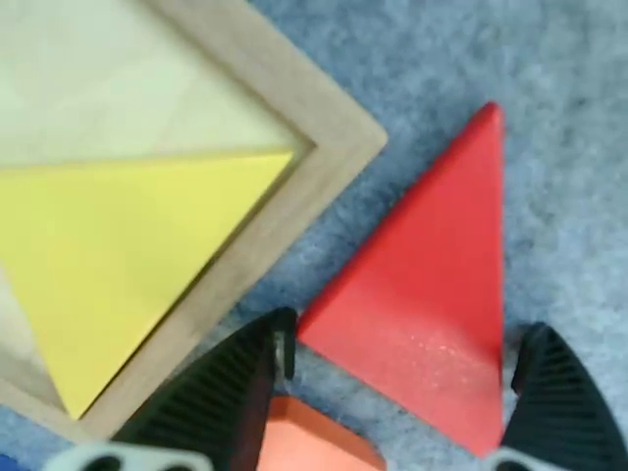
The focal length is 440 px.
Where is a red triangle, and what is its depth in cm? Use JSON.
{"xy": [408, 318], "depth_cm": 10.1}
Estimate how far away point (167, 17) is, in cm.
7.9
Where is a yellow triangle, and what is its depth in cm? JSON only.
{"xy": [105, 240], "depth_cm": 9.7}
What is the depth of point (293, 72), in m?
0.08
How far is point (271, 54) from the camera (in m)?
0.08
